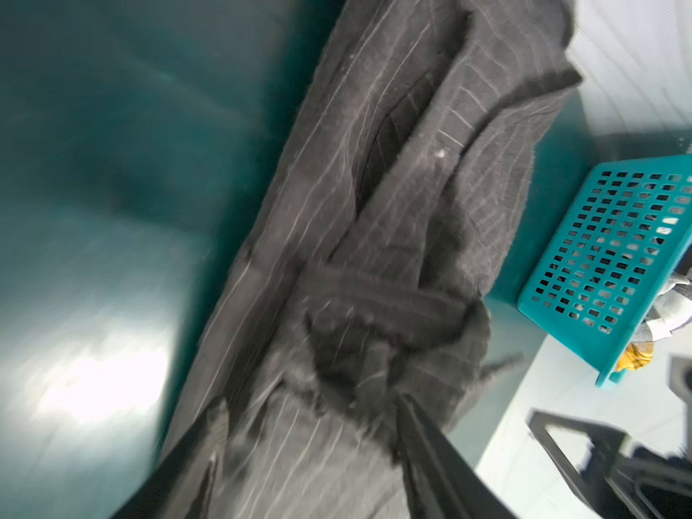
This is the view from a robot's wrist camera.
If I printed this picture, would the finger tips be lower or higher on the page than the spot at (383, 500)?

The finger tips are higher in the picture.

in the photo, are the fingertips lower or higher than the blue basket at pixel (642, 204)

The fingertips are lower in the photo.

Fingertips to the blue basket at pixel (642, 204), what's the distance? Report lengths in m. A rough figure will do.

0.40 m away.

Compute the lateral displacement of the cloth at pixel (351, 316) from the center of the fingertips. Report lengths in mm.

22 mm to the right, approximately.

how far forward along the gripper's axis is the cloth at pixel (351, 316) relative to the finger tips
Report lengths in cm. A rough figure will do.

The cloth at pixel (351, 316): 6 cm.

